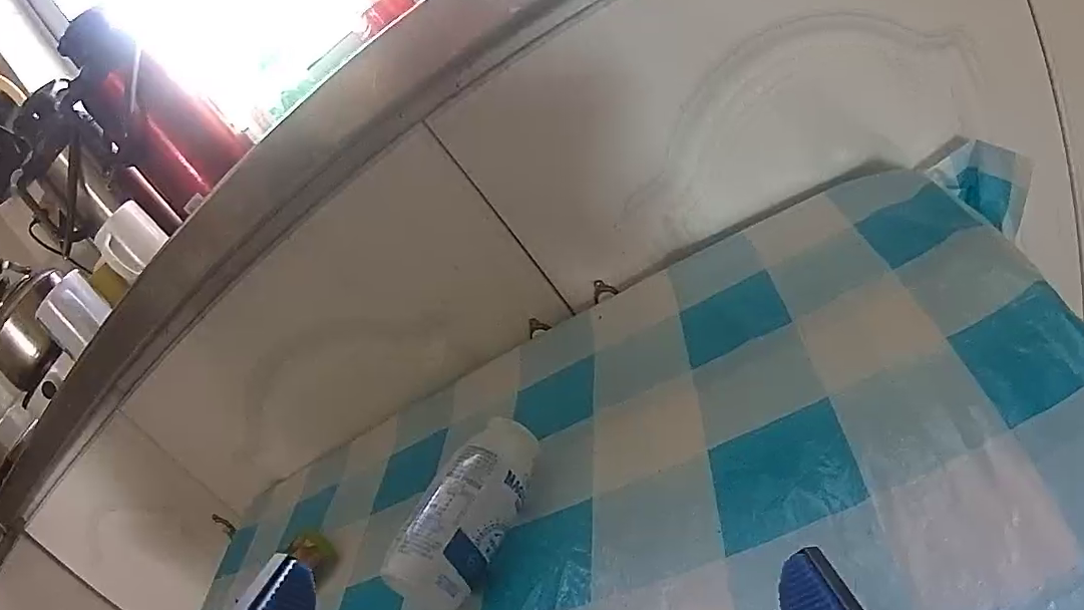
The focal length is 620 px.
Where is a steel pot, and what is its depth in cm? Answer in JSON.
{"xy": [22, 348], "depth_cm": 71.2}
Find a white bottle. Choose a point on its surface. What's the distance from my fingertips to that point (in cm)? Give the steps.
Where the fingertips would meet: pixel (557, 561), depth: about 12.9 cm
White bottle: pixel (439, 557), depth: about 25.1 cm
Forward = object depth - fingertip depth = 25.1 - 12.9 = 12.2 cm
Right of the fingertips: about -4.9 cm
Down from the fingertips: about 3.4 cm
Distance = sqrt(forward^2 + right^2 + down^2) = sqrt(12.2^2 + (-4.9)^2 + 3.4^2) = 13.6 cm
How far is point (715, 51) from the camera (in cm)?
31.1
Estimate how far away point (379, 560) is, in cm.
33.9
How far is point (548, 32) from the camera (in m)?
0.306
